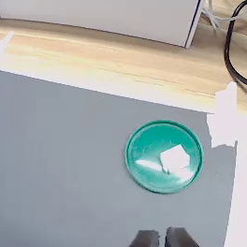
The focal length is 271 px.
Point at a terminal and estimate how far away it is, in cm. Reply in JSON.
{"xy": [175, 158], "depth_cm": 28.9}
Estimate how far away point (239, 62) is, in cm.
37.2
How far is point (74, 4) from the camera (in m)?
0.329
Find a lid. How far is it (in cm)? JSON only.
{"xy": [146, 147], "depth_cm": 29.3}
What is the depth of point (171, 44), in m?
0.374
